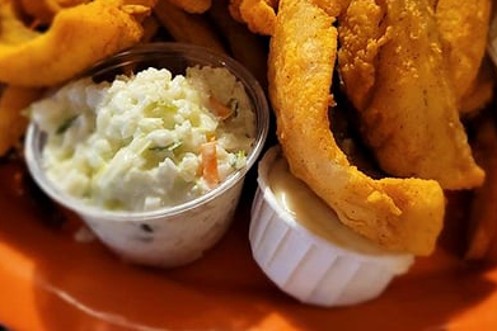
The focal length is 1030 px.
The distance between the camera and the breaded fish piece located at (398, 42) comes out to 31.4 centimetres.
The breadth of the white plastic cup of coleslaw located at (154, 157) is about 7.3 centimetres.
